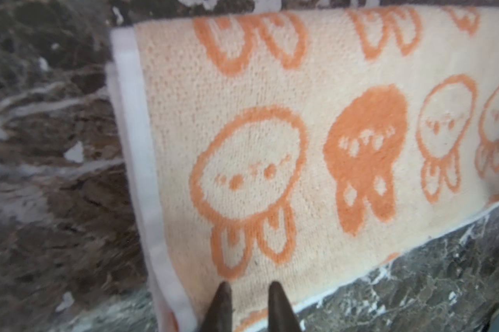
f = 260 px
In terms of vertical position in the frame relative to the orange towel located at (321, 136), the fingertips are further down.
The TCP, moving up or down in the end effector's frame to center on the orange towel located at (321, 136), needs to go 4.4 cm up.
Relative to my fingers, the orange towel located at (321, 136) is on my right.
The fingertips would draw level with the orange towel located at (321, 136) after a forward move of 3.5 cm.
